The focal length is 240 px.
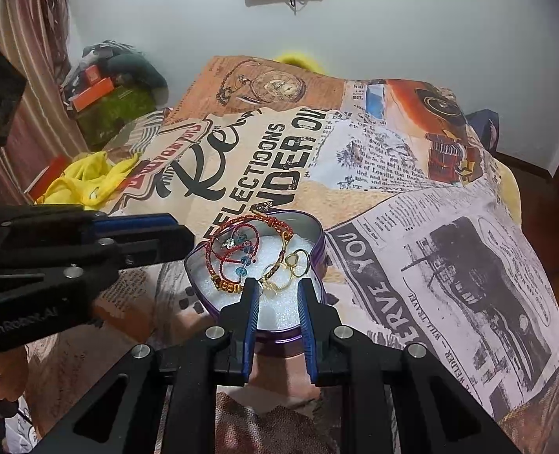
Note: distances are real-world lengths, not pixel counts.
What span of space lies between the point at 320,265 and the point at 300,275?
16 millimetres

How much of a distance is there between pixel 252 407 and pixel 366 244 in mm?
146

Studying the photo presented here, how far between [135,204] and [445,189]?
35.0cm

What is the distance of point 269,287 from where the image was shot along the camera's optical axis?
0.152 m

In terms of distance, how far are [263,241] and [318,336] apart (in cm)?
10.8

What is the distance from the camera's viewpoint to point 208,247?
16.8 centimetres

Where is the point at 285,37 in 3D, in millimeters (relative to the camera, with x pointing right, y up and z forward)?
(37, 1027, 1023)

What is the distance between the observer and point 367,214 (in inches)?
8.39

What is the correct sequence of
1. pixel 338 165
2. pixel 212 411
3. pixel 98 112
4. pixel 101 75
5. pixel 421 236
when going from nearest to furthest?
pixel 212 411 → pixel 421 236 → pixel 338 165 → pixel 101 75 → pixel 98 112

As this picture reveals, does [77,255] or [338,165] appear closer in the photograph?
[77,255]

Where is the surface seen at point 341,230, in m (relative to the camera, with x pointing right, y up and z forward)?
(0.054, -0.003, 0.206)

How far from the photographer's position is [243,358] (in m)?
0.070

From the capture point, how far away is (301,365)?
0.419 ft

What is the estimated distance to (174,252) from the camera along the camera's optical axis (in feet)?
0.375

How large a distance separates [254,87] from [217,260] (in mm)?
468

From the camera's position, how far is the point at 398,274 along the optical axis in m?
0.164

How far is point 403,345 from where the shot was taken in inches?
4.78

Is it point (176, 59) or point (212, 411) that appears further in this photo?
point (176, 59)

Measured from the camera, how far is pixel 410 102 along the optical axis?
482 mm

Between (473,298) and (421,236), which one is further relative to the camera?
(421,236)

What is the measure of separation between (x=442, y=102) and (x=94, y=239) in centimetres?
72.6

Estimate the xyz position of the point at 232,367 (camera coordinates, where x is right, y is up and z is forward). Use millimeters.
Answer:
(-15, -44, 66)

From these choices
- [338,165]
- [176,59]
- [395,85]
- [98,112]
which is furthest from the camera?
[176,59]
